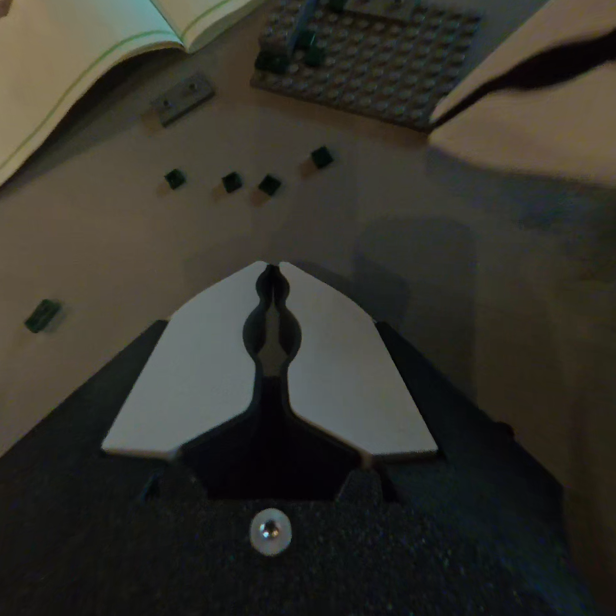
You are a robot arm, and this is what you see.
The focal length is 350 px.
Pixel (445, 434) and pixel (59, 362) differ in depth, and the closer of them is pixel (445, 434).
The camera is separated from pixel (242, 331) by 0.091 m.
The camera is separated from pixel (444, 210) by 0.159 m.
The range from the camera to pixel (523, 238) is 0.155 m.
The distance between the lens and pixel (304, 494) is 0.140 m.
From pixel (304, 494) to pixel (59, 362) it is 0.133 m.
